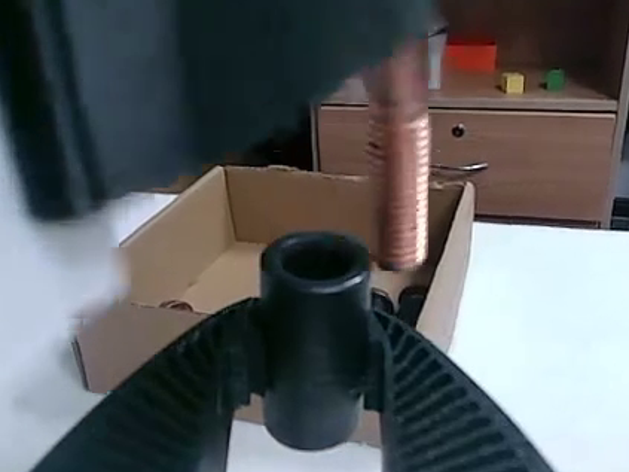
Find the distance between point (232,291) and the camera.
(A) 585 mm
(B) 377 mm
B
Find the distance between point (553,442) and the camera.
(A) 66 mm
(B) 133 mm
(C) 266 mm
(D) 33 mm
C
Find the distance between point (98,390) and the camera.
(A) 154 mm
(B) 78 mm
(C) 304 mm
C
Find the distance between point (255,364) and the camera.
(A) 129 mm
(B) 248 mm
A
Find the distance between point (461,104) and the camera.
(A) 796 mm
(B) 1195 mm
B
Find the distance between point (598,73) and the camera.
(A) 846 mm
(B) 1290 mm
B
